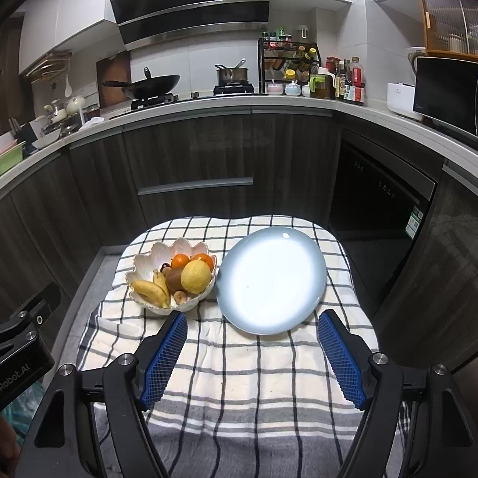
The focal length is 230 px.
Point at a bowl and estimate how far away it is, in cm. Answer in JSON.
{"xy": [161, 253], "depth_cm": 50.2}
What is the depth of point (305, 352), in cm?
35.6
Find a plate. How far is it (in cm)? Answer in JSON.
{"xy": [271, 278], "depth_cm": 49.1}
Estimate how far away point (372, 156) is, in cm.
65.3
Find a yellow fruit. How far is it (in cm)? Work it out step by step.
Position in the image: (196, 276)
Endpoints: (188, 291), (203, 261)
Size in pixels = sqrt((203 - 188)^2 + (291 - 261)^2) = 34 px
Physical size ≈ 6.1 cm
Distance from the camera = focal length * physical size / size in pixels = 230 * 6.1 / 34 = 41.3 cm
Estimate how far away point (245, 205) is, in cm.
112.5
